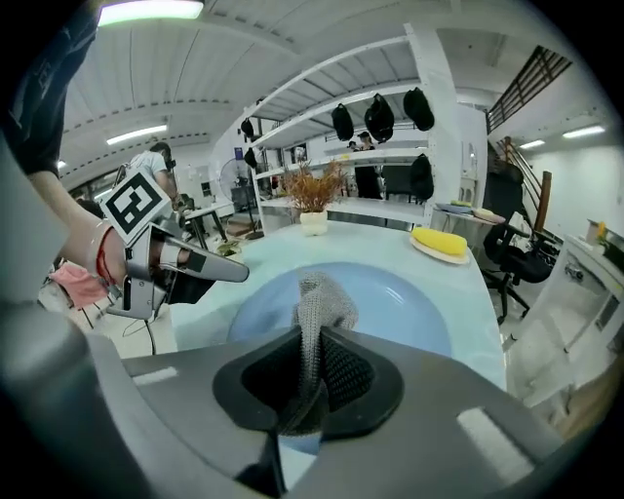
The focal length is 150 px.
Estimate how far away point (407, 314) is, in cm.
17.0
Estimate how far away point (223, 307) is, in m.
0.229
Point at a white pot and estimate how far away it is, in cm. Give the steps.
Position in the image: (313, 222)
Opposite edges: (301, 224), (327, 222)
Apparent size = √((327 − 301)² + (224 − 222)²) = 26 px
Actual size ≈ 8.5 cm
Depth = focal length × actual size / apparent size = 150 × 8.5 / 26 = 49.0 cm
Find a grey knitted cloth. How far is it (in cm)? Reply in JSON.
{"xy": [326, 304], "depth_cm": 11.2}
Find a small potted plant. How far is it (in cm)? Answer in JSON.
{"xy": [310, 195], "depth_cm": 42.2}
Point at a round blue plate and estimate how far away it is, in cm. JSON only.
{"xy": [395, 312], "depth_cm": 18.2}
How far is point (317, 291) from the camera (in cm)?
11.6
